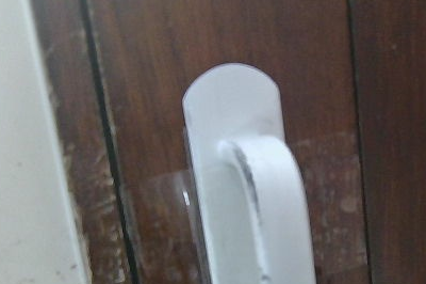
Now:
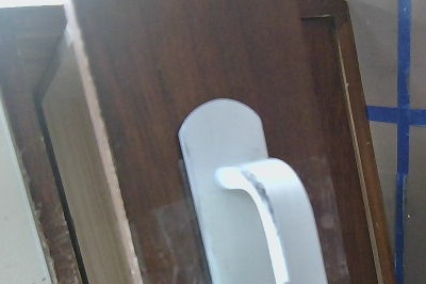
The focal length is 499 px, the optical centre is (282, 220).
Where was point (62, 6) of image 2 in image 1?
out of view
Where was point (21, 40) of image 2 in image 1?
out of view
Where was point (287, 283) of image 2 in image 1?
moved
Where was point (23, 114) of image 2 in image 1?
out of view
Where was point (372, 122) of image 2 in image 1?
out of view
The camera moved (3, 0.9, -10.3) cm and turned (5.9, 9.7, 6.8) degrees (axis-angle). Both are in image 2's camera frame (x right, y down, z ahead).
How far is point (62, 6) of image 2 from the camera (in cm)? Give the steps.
Match in image 1: out of view, so can't triangulate
Estimated depth ~ 23.3 cm
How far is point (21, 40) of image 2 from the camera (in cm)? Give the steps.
Match in image 1: out of view, so can't triangulate
Estimated depth ~ 22.5 cm
